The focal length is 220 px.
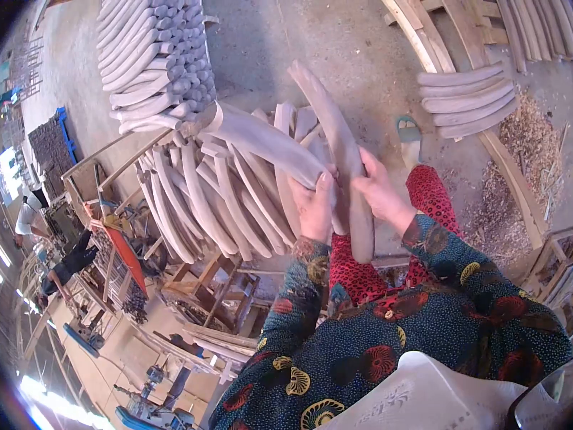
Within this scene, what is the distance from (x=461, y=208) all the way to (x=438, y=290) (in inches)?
42.13

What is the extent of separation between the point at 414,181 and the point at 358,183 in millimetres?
484

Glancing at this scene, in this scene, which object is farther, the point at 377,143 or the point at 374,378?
the point at 377,143

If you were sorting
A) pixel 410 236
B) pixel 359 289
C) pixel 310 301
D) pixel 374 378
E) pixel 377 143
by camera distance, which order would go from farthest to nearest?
pixel 377 143 > pixel 359 289 > pixel 310 301 > pixel 410 236 > pixel 374 378

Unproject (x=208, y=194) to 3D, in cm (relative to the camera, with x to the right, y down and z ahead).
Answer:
(-26.2, -6.6, 70.4)

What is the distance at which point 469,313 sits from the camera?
15.7 cm

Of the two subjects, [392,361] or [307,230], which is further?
[307,230]

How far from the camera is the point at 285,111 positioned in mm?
552

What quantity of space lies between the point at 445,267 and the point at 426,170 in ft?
1.715

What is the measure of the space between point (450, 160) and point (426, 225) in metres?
0.833

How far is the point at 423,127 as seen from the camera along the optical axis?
2.596 ft

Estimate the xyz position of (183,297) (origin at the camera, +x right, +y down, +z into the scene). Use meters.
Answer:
(-0.703, 0.557, 1.299)

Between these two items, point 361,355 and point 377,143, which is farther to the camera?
point 377,143

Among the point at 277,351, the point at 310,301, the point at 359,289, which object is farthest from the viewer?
the point at 359,289

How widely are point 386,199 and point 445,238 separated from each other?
4.91 inches

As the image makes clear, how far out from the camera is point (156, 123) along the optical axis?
0.684 metres

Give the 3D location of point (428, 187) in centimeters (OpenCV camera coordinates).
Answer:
(43.0, -8.1, 56.7)

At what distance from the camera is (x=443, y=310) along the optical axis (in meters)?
0.185

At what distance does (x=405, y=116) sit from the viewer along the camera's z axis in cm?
77.8

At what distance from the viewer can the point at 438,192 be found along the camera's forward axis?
52.3cm

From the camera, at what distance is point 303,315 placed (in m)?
0.350

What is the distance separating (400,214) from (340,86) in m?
0.729

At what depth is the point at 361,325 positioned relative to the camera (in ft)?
0.779
